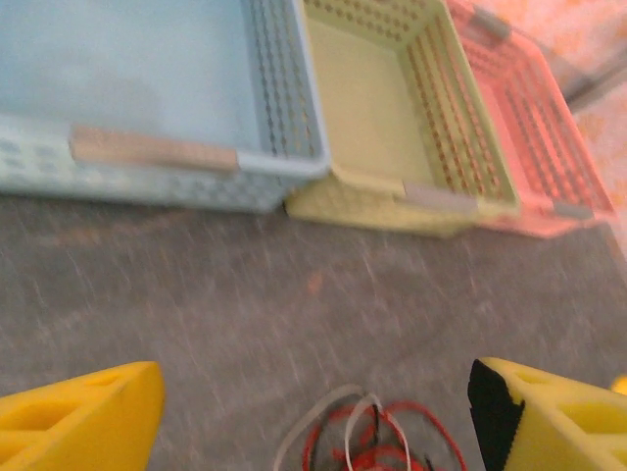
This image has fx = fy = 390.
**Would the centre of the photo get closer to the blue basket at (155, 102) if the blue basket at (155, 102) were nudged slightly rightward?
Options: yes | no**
yes

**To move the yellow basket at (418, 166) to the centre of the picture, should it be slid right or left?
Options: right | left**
left

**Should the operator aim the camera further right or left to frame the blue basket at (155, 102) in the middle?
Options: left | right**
left

